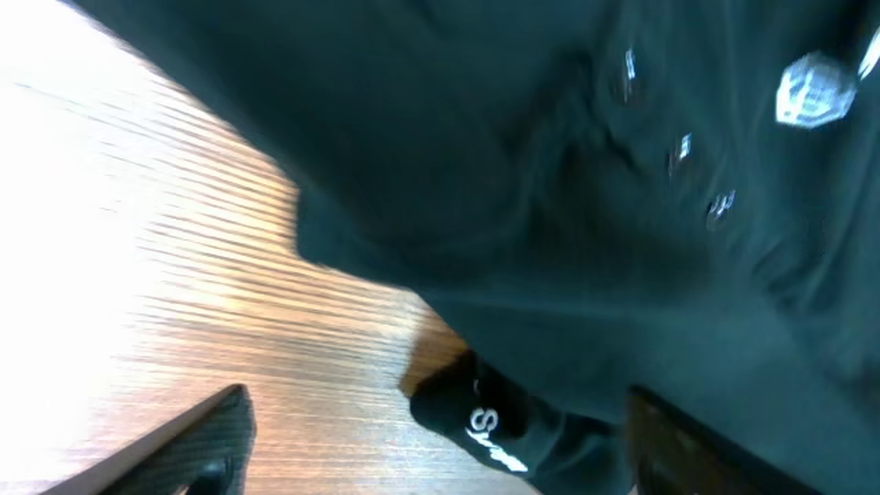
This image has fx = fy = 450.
| gripper tip distance to the dark fabric at pixel [492, 198] | 7 cm. |
